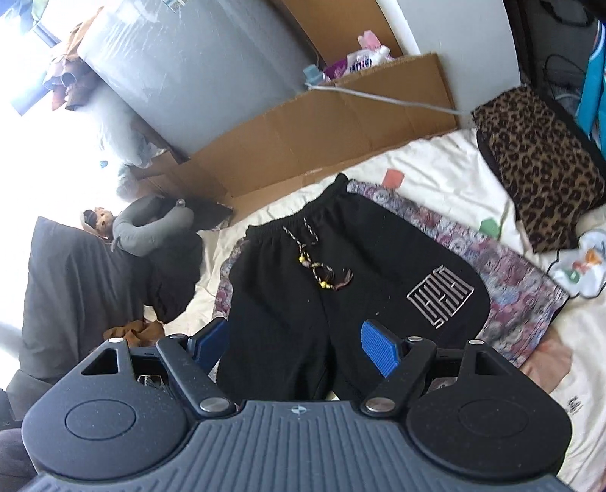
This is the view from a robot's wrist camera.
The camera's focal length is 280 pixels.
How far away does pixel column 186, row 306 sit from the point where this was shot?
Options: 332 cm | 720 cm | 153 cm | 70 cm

70 cm

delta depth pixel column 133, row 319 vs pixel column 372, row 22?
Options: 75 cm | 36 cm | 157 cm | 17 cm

17 cm

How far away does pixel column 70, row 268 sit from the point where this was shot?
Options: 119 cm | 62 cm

62 cm

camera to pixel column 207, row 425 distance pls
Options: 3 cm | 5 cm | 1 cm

5 cm

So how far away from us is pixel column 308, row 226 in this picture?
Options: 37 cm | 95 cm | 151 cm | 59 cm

59 cm

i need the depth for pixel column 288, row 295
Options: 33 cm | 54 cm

54 cm

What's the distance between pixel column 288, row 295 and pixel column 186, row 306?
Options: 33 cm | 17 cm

33 cm

